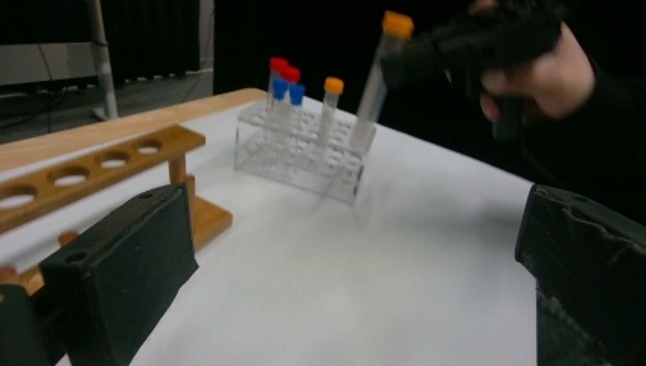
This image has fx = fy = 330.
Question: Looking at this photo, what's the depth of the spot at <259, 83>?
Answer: 159.9 centimetres

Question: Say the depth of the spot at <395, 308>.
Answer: 27.6 centimetres

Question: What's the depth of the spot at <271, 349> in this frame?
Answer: 22.7 centimetres

